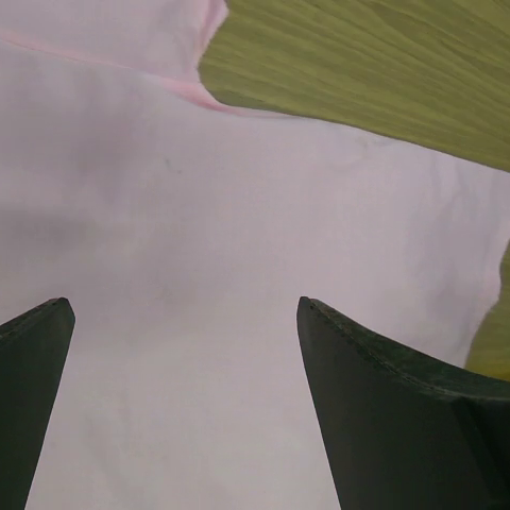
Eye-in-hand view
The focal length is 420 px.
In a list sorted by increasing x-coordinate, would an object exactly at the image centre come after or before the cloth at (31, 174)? after
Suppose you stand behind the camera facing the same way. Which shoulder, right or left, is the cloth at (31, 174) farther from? right
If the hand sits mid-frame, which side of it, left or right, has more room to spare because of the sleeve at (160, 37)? right
